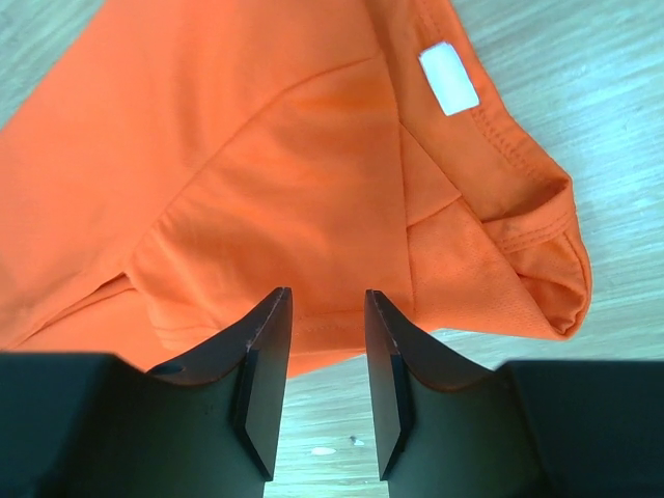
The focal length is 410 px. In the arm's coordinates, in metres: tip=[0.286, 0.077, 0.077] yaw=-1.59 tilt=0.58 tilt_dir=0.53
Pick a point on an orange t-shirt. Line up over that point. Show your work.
Orange t-shirt: at (215, 153)
Spot straight below the gripper: (359, 253)
Error right in the image ~ -0.076 m
Error up in the image ~ 0.041 m
Image right, in the arm's axes = (cos(yaw), sin(yaw)) = (cos(-1.59), sin(-1.59)) = (-0.019, -1.000)
Image up, in the arm's axes = (-sin(yaw), cos(yaw)) = (1.000, -0.019)
Move = error right * image right + error up * image up = -0.076 * (-0.019, -1.000) + 0.041 * (1.000, -0.019) = (0.042, 0.075) m
New position = tip + move = (0.286, 0.077) + (0.042, 0.075) = (0.328, 0.152) m
Length of the move = sqrt(0.042**2 + 0.075**2) = 0.086 m
Lined up before the move (within 0.02 m)? 0.086 >= 0.02, so no
